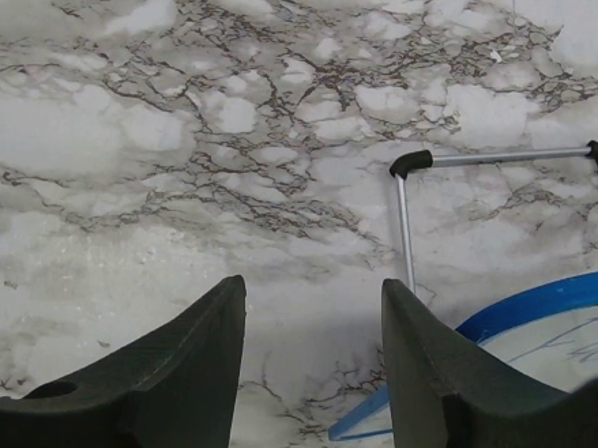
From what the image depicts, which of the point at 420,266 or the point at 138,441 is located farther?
the point at 420,266

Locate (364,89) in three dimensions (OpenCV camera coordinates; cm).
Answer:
(3.9, -8.0, 31.6)

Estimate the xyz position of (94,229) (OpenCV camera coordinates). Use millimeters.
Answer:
(-105, 3, 282)

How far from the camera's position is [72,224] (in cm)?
28.0

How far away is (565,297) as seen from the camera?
0.094 m

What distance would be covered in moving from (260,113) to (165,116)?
5.2 cm

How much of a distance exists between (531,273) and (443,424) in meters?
0.285

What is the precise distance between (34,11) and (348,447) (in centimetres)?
28.8

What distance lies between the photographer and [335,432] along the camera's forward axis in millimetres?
259

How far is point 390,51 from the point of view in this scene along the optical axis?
321 millimetres

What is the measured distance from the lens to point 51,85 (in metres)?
0.286

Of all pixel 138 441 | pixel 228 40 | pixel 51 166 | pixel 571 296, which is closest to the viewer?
pixel 138 441

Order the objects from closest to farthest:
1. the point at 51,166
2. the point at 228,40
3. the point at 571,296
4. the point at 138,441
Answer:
the point at 138,441, the point at 571,296, the point at 51,166, the point at 228,40

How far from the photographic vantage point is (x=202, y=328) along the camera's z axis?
0.107m

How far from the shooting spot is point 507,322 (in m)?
0.100

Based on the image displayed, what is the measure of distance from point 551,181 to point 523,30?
0.102 metres

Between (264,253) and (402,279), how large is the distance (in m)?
0.081

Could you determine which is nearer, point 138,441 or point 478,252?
point 138,441

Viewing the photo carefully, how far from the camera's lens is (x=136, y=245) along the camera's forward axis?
28.4cm

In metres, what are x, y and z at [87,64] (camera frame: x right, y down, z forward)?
(-0.112, -0.085, 0.291)

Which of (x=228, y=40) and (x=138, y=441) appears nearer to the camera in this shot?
(x=138, y=441)

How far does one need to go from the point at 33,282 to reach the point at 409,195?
0.206 m

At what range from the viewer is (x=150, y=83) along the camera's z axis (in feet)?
0.968
